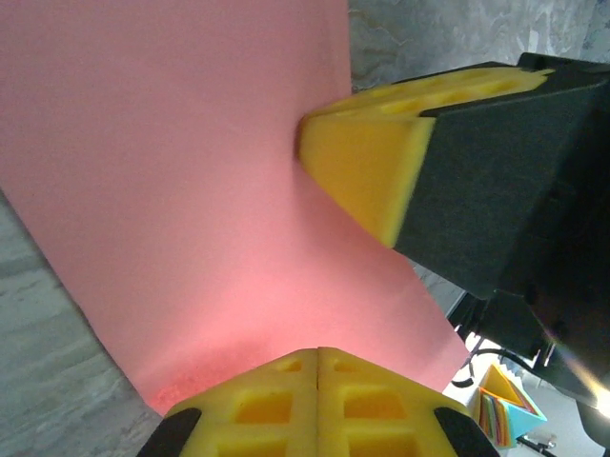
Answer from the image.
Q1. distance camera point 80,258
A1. 75 millimetres

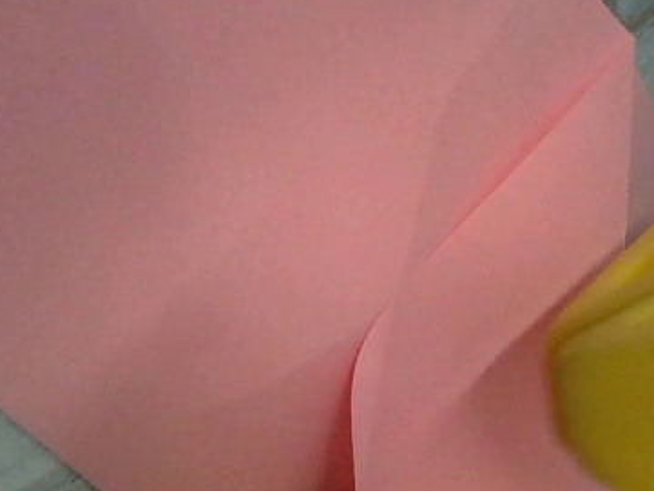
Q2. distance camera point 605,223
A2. 113 millimetres

